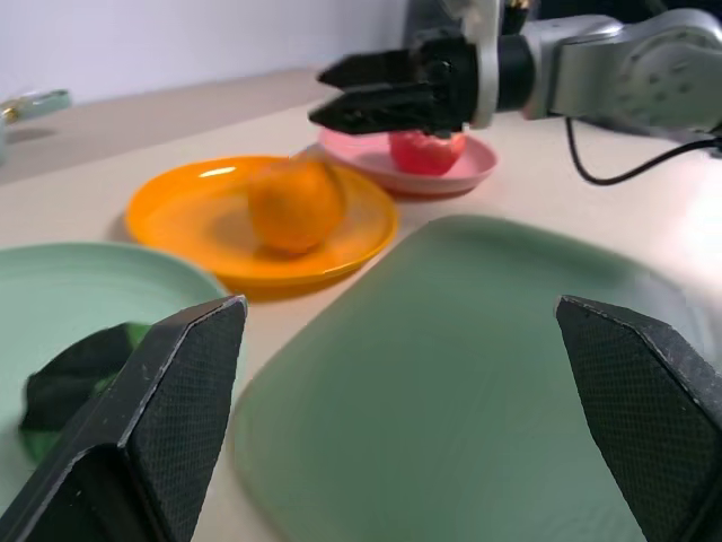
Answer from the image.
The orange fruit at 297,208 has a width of 62 millimeters.
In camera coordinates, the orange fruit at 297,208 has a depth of 283 millimeters.
